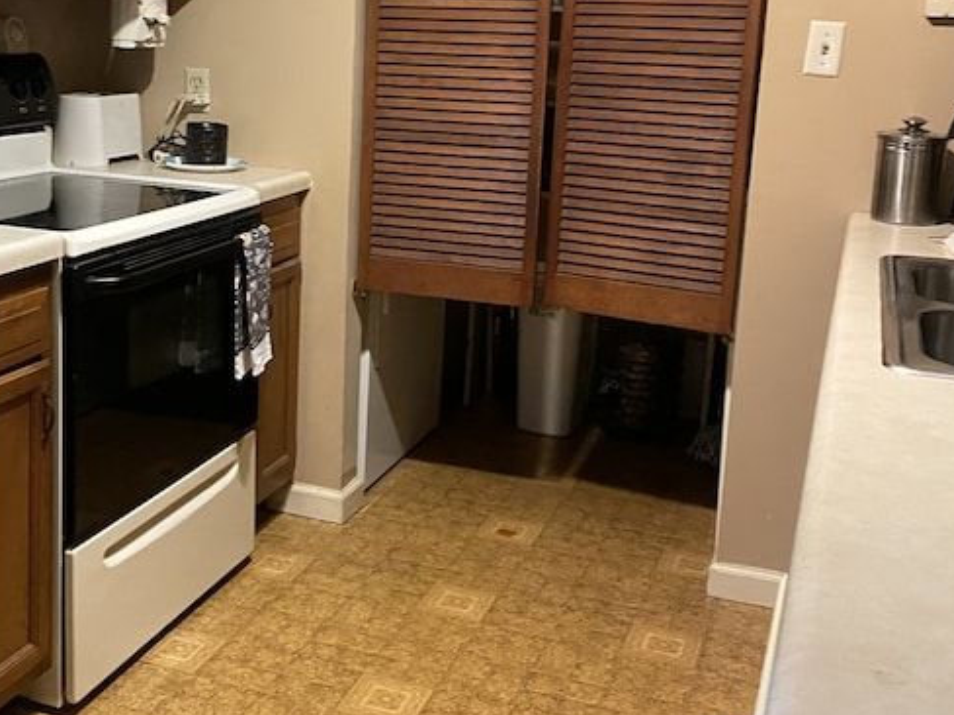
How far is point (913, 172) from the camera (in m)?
2.465
